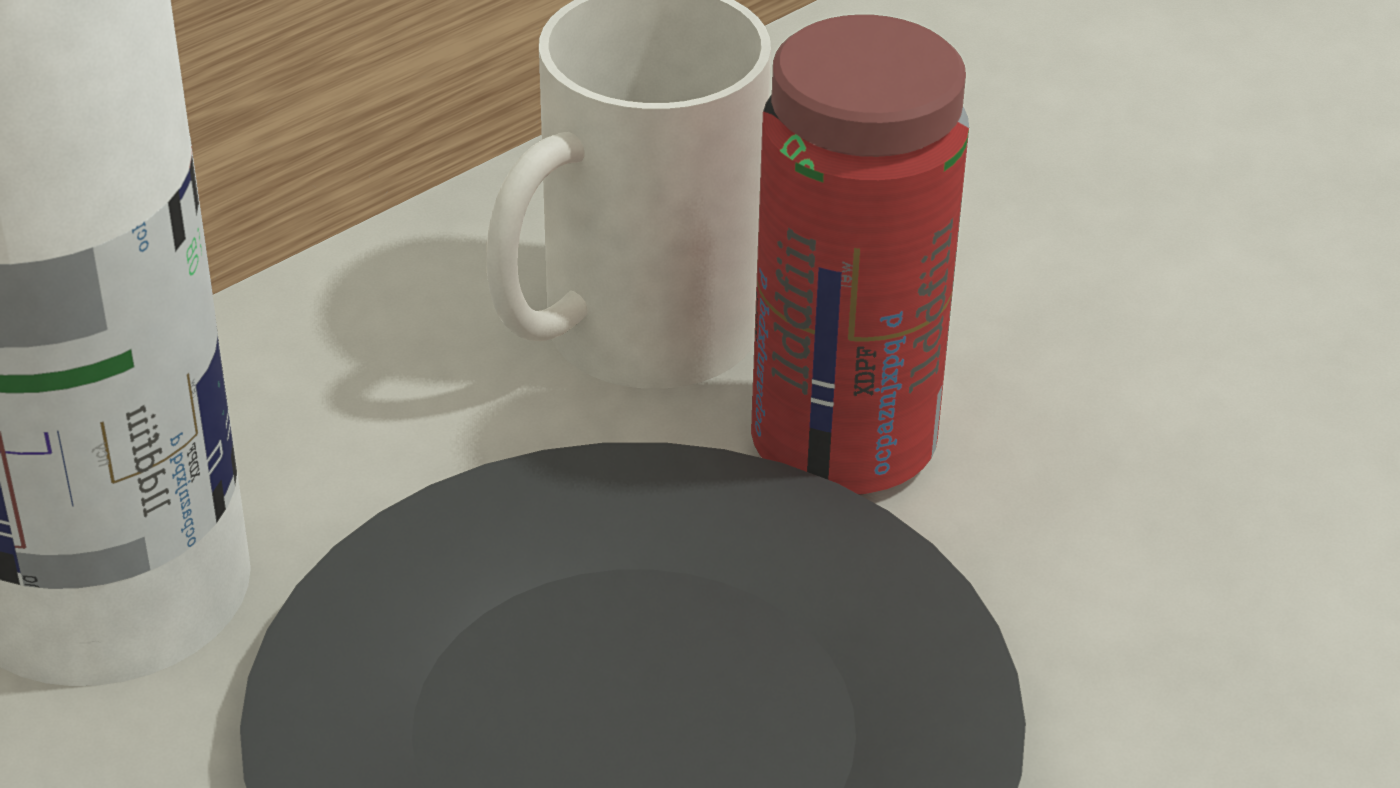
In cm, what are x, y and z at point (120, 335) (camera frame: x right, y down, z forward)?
(-15.2, -1.5, 66.0)

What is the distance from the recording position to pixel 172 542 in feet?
2.342

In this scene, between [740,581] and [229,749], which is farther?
[740,581]

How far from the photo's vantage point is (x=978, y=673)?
0.725m

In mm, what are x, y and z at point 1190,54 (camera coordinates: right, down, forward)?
(196, -135, 1001)

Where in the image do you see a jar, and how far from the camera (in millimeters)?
[857,248], 730 millimeters

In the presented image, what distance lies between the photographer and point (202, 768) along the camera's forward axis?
0.710 metres

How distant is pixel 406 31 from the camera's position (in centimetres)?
218.8

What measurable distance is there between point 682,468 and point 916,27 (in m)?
0.157

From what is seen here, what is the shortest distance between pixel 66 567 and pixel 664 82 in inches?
10.49

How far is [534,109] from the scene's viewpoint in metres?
2.099

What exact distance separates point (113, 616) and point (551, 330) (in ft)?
0.580

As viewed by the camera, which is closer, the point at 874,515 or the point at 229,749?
the point at 229,749

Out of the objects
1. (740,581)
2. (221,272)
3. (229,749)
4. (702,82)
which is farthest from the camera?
(221,272)

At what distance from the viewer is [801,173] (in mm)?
721

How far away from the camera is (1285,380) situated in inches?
33.37

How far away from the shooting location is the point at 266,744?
27.54 inches

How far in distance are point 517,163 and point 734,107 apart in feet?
0.228
